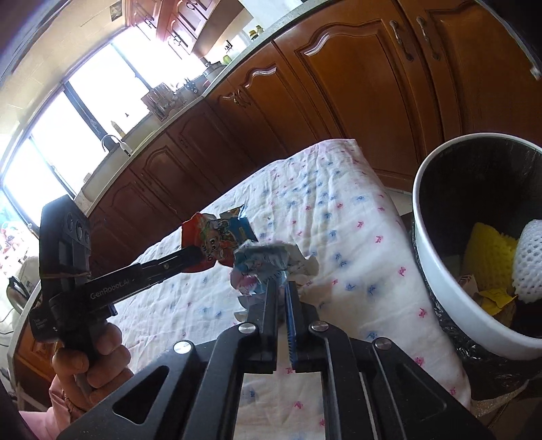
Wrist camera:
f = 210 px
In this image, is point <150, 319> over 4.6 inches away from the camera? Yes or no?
Yes

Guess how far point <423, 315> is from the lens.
Approx. 3.9 inches

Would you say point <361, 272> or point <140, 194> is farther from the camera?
Point <140, 194>

